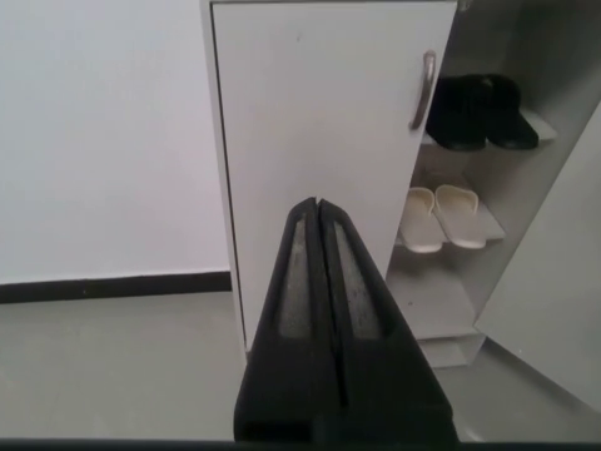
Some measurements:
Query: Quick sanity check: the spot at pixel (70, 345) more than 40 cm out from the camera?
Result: Yes
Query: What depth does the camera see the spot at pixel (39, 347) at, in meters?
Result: 0.919 m
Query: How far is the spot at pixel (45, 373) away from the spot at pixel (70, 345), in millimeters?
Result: 76 mm
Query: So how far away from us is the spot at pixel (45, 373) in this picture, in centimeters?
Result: 88.0 cm
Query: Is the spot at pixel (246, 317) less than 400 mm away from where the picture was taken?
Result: No
